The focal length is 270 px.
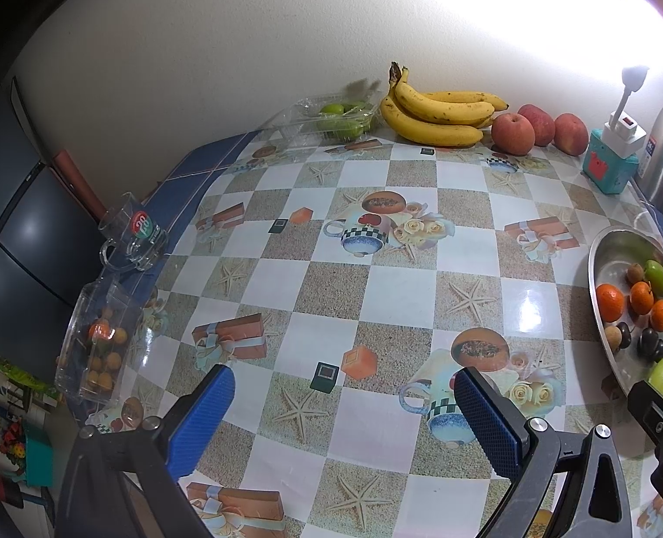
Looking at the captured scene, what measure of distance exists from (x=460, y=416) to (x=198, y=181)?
0.594 m

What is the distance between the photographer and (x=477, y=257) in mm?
245

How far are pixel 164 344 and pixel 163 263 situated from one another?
15.0 cm

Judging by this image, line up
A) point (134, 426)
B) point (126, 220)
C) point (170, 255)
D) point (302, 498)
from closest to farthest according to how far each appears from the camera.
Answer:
point (302, 498) → point (134, 426) → point (126, 220) → point (170, 255)

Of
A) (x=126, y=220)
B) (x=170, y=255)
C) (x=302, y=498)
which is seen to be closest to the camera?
(x=302, y=498)

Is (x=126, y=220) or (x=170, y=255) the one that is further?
(x=170, y=255)

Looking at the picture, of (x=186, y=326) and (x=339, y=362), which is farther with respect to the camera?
(x=186, y=326)

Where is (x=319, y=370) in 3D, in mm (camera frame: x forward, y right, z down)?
(220, -10, 87)

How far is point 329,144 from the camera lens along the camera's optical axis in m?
0.440

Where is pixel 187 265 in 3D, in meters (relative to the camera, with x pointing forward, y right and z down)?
(0.349, -0.210, -0.008)

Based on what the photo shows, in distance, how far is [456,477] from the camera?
0.139 metres

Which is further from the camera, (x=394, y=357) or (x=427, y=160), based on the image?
(x=427, y=160)

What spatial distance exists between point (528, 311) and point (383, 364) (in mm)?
147

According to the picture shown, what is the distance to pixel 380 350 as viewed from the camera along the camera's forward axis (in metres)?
0.218

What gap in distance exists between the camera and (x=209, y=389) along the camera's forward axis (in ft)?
0.277

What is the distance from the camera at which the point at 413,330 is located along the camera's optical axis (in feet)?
0.725

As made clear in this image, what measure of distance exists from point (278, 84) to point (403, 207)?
1.408 ft

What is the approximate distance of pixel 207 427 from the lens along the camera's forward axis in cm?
7.6

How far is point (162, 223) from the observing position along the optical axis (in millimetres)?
450

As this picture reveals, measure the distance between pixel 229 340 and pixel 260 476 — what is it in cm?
14.2

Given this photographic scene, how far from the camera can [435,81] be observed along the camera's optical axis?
1.270 feet

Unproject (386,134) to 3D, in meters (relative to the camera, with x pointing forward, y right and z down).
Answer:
(0.425, 0.095, -0.241)

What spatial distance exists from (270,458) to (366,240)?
0.786ft
